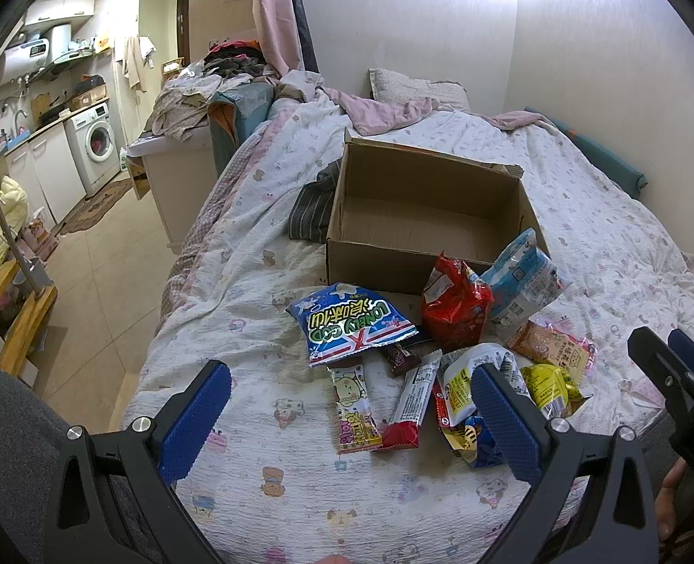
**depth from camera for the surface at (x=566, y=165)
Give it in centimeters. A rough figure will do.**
~80 cm.

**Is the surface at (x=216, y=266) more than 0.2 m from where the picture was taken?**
Yep.

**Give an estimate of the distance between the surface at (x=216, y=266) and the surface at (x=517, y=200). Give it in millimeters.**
~465 mm.

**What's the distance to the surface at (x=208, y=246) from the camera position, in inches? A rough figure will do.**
~16 in.

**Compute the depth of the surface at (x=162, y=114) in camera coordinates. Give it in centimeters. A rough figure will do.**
~63 cm.

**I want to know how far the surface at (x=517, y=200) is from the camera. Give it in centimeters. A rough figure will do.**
~37 cm.

